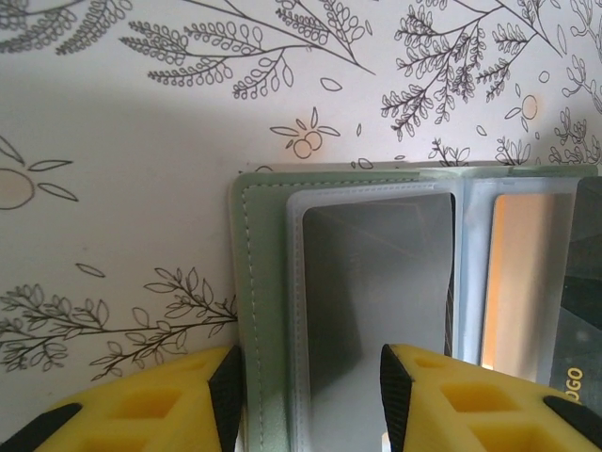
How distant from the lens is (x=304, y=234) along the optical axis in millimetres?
89

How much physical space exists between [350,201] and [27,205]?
7.0cm

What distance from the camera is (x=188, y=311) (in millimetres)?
87

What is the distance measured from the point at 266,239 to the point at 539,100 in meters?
0.12

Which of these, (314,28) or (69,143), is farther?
(314,28)

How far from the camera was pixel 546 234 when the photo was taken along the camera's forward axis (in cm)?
13.3

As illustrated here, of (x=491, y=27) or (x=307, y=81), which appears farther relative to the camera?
(x=491, y=27)

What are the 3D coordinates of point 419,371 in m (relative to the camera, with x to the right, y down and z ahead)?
(0.023, 0.029, 0.073)

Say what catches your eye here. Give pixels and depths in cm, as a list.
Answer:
- orange card (522, 273): 12.9 cm
- dark grey card (376, 273): 10.0 cm

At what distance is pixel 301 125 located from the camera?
95 millimetres

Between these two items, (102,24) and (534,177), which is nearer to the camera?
(102,24)

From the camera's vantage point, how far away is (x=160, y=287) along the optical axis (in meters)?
0.08

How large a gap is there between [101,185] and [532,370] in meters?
0.16

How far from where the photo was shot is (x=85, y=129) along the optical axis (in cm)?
7.3

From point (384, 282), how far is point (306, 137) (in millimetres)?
45

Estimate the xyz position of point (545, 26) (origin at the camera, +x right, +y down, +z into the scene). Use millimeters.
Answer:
(89, -74, 134)

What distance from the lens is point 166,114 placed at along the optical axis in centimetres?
8.0

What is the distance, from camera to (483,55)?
12.1 cm
